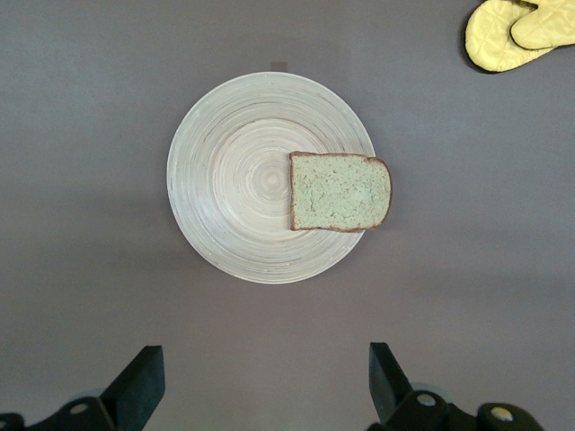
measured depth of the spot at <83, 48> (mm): 493
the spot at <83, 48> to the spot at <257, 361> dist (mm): 555
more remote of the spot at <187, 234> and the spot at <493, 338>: spot at <493, 338>
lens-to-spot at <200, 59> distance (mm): 502
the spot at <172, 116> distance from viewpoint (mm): 517
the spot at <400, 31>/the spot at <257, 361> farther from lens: spot at <257, 361>
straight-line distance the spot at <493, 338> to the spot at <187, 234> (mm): 540
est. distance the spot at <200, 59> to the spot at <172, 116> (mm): 92
